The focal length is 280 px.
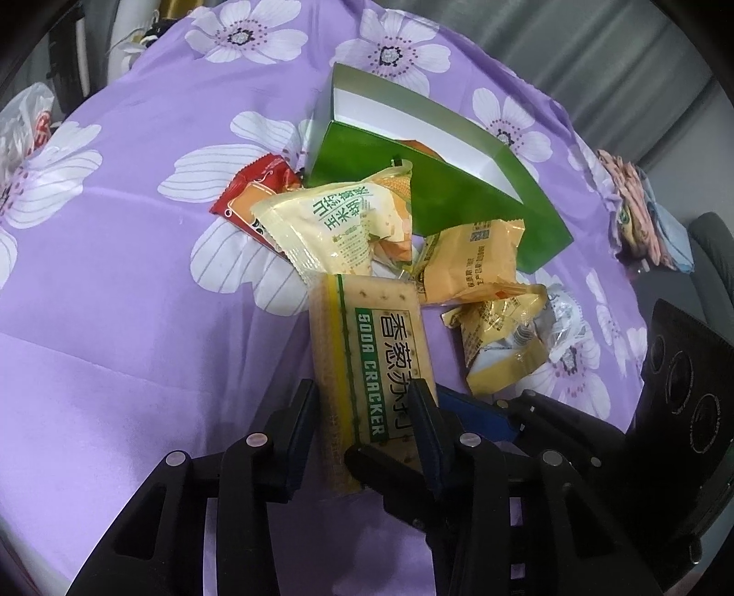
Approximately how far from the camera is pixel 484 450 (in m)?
0.070

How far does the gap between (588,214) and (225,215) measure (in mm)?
740

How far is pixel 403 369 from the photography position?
0.414 ft

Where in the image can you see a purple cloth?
(115,321)

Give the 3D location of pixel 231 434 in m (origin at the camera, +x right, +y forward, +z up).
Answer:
(-0.056, 0.101, -0.051)

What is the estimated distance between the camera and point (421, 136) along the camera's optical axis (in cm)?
31.8

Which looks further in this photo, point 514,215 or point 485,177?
point 485,177

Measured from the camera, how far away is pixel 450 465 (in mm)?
69

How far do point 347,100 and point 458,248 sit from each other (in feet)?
0.817

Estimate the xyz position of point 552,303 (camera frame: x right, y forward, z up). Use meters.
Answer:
(0.167, 0.213, 0.009)

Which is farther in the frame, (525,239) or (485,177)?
(485,177)

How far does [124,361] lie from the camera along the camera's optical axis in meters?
0.091

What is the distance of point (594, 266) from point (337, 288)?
697 mm

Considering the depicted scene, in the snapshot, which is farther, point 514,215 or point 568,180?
point 568,180

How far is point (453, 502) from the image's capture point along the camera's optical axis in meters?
0.065

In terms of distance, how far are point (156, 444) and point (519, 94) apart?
0.730m

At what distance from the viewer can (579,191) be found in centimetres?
48.1

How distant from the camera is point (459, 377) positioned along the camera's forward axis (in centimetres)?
16.9

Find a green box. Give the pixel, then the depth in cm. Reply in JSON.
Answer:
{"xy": [459, 202], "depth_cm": 19.1}
